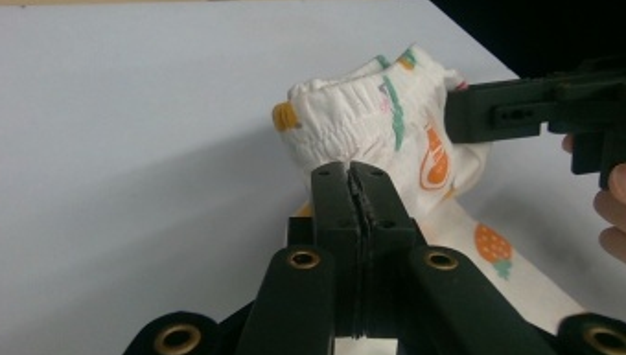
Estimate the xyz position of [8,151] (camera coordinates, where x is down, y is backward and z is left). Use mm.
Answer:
(-10, -151, 117)

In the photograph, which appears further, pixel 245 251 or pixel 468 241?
pixel 468 241

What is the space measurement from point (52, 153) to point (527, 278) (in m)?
0.24

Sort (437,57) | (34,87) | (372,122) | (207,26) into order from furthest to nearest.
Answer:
(437,57) > (207,26) > (34,87) > (372,122)

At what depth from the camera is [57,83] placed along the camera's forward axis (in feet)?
0.59

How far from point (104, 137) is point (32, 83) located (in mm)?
42

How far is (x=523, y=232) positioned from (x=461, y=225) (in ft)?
0.17

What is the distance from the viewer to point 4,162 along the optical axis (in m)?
0.15

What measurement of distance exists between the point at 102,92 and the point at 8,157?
0.169 feet

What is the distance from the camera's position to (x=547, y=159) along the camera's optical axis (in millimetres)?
316

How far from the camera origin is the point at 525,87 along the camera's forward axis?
0.17m

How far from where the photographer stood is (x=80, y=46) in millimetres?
199

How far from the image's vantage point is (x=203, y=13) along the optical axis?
0.853 ft

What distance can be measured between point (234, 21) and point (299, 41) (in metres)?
0.05

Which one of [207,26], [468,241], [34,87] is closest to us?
[34,87]

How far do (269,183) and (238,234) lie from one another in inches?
1.33

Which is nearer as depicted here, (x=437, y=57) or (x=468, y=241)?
(x=468, y=241)

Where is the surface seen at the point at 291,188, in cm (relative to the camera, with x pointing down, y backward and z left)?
(0.5, -19.5, 1.0)

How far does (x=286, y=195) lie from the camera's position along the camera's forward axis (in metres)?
0.19

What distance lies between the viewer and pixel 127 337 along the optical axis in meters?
0.13

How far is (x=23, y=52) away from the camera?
0.18m

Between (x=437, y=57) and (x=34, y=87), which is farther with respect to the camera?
(x=437, y=57)

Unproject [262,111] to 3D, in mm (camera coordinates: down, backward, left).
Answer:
(-37, -222, 28)
